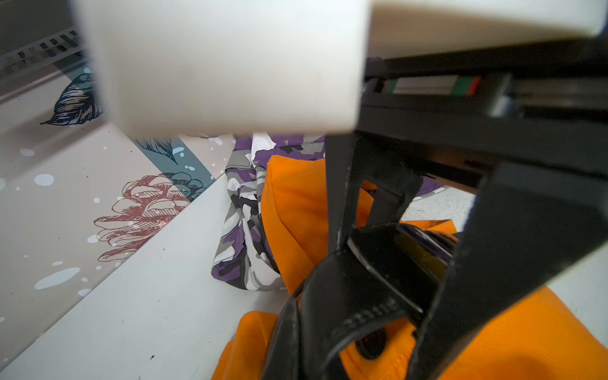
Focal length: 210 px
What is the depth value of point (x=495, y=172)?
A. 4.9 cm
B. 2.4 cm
A
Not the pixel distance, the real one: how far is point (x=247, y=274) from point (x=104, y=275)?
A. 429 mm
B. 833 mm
A
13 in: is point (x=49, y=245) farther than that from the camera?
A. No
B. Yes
B
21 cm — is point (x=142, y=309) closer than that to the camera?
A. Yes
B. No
B
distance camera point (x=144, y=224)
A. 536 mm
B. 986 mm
A
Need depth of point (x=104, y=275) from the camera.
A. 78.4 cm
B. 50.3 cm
B
